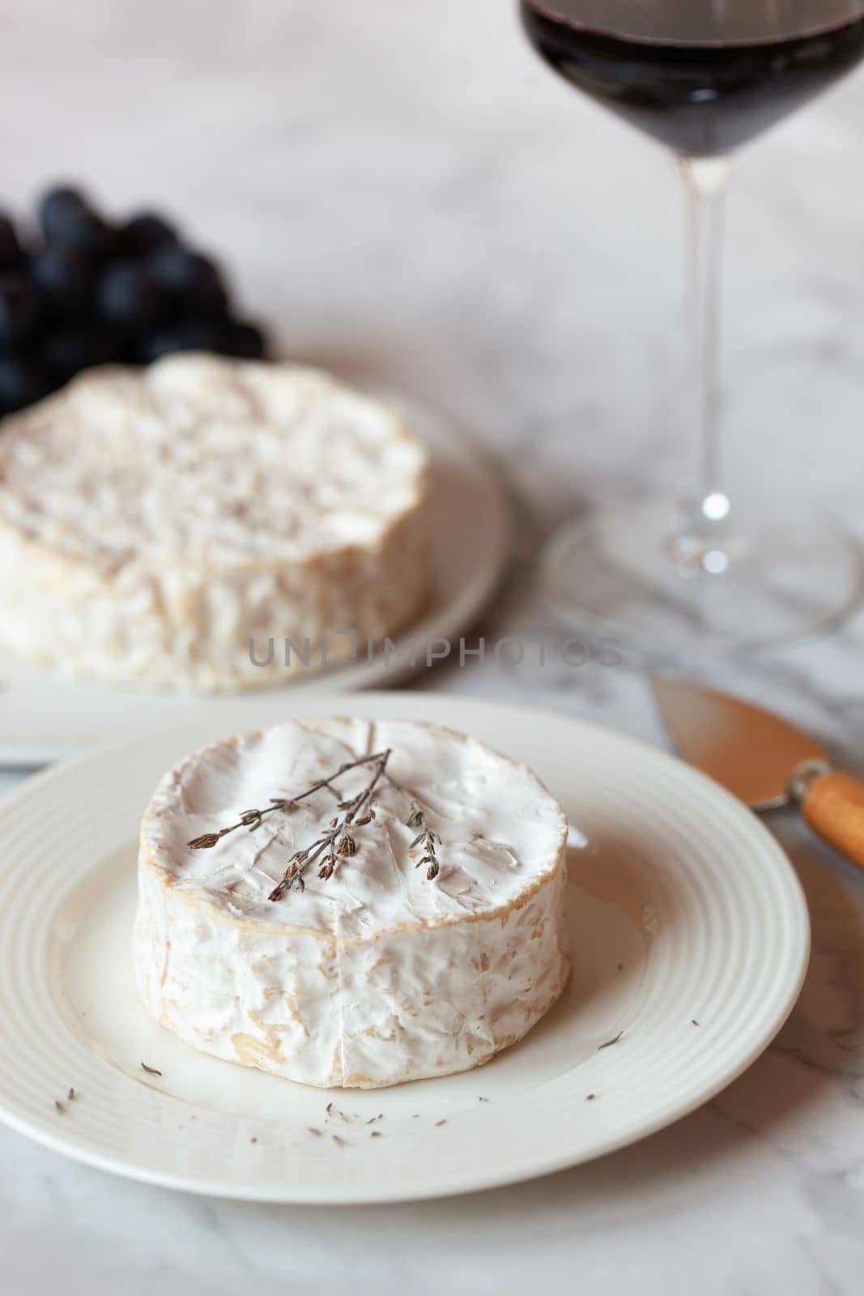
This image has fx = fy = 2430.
Operator: how big is the wine glass stem lengthwise
Use cm.
Robot: 10.8 centimetres.
Operator: Looking at the wine glass stem, how wide is it? Use cm.
Robot: 0.7 centimetres.
Operator: Would you mind estimating how wide the round camembert cheese at x=356, y=920 is? Use cm.
Robot: 8.1 centimetres.
